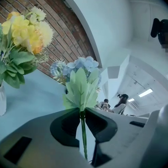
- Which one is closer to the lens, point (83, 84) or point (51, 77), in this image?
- Point (83, 84).
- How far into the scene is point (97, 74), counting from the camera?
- About 111 mm.
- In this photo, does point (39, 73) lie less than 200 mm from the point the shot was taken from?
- No.
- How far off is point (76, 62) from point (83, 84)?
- About 51 mm.
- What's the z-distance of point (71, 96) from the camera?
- About 98 mm.
